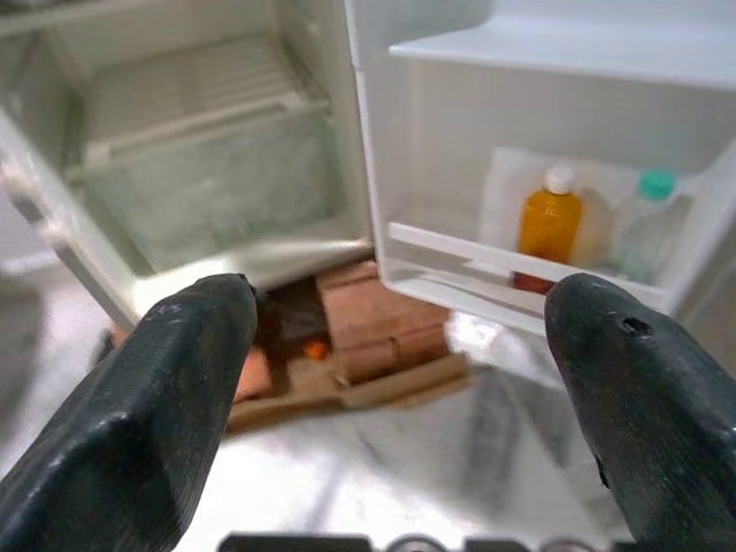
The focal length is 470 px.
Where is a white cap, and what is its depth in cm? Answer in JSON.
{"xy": [558, 177], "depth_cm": 50.3}
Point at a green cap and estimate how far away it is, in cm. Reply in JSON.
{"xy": [656, 183], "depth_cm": 44.3}
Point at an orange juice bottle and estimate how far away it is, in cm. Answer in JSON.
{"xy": [553, 209], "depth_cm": 51.9}
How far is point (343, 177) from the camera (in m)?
0.800
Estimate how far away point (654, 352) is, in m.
0.068
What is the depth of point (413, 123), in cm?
54.1
